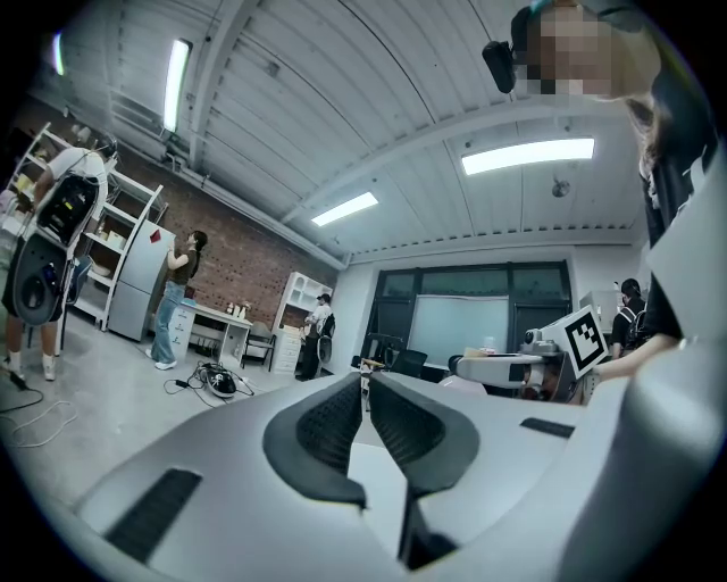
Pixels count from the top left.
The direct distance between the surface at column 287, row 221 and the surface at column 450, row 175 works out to 2.8 meters.
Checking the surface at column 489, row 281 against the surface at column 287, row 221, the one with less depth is the surface at column 489, row 281.
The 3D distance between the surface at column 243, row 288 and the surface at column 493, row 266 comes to 4.4 meters.
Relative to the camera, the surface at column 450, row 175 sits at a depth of 1.6 meters.
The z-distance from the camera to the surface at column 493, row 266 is 2.5 meters.
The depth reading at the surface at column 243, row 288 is 2.7 meters.
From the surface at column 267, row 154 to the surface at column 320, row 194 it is 0.9 meters.
